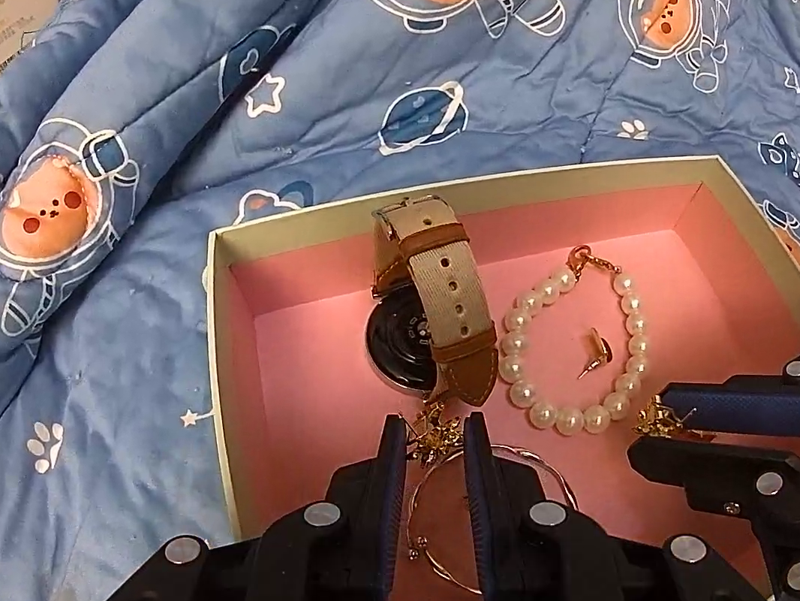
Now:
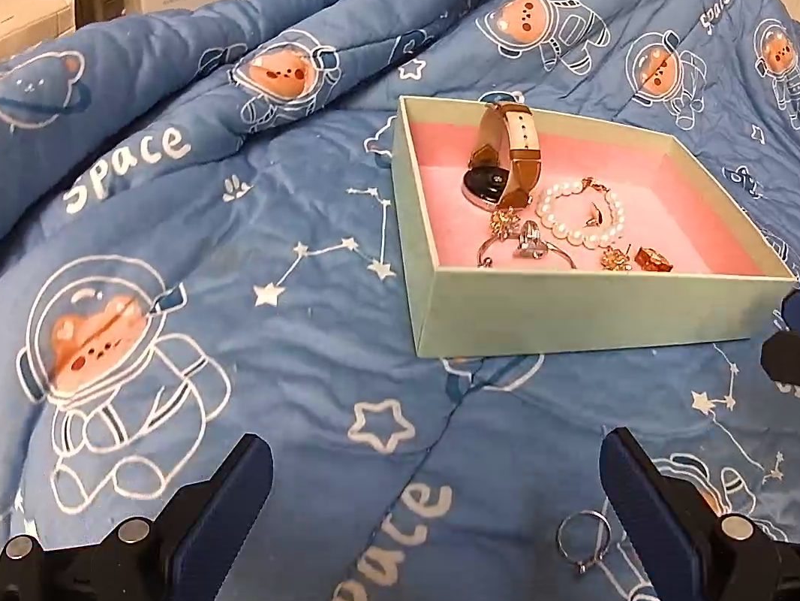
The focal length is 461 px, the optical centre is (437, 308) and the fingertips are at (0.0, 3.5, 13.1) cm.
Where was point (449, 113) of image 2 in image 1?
[313, 230]
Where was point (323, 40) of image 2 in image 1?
[94, 123]
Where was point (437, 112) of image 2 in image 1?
[290, 235]
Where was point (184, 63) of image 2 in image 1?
out of view
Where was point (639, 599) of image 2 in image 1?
out of view
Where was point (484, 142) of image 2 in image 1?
[391, 258]
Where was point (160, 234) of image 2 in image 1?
out of view
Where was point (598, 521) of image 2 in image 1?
out of view
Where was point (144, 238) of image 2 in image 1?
out of view
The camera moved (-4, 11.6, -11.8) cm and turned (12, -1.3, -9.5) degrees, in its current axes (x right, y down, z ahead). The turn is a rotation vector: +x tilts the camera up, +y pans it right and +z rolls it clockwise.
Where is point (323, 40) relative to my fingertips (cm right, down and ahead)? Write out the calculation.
Same point in image 1: (94, 123)
Lens distortion: too large to triangulate
Depth ≈ 26.3 cm
Right of the camera ≈ -7.6 cm
Down from the camera ≈ -17.8 cm
Offset = (right, down, depth) - fingertips = (-7.6, -17.8, 26.3) - (0.0, 3.5, 13.1) = (-7.6, -21.3, 13.2) cm
Would the fingertips close on that exact spot? no
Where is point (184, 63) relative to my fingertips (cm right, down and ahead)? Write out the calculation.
Same point in image 1: out of view, so can't triangulate
Depth ≈ 20.9 cm
Right of the camera ≈ -14.6 cm
Down from the camera ≈ -14.1 cm
Offset = (right, down, depth) - fingertips = (-14.6, -14.1, 20.9) - (0.0, 3.5, 13.1) = (-14.6, -17.6, 7.8) cm
Would the fingertips close on that exact spot? no
